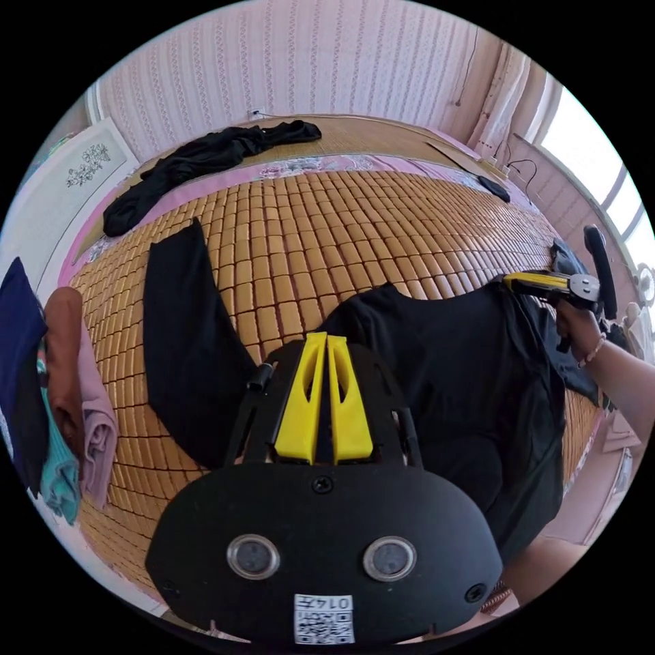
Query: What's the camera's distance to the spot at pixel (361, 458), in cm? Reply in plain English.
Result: Seen from the camera, the spot at pixel (361, 458) lies at a depth of 6.0 centimeters.
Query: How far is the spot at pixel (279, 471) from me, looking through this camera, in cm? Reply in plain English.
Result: Seen from the camera, the spot at pixel (279, 471) lies at a depth of 4.8 centimeters.
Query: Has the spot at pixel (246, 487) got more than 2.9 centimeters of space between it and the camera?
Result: Yes
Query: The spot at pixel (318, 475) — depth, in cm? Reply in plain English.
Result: Along the camera's viewing axis, the spot at pixel (318, 475) is 4.8 centimeters out.
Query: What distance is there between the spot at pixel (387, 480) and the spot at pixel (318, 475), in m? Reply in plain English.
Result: The direct distance between the spot at pixel (387, 480) and the spot at pixel (318, 475) works out to 0.020 meters.
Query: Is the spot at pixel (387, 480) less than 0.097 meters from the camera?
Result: Yes
